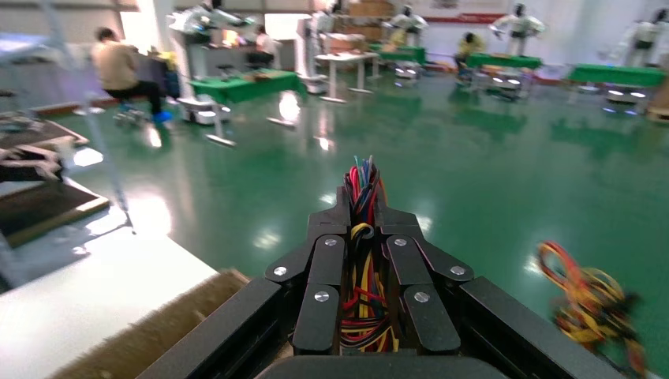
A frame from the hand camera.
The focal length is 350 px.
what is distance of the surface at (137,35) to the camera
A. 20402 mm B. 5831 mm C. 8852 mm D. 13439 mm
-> B
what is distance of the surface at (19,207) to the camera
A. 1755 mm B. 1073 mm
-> A
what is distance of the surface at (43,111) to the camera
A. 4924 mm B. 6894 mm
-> A
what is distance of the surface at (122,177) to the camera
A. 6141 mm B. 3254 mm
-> B
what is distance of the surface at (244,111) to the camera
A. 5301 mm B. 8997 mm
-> A
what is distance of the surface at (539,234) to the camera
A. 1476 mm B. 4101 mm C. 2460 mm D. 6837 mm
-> C
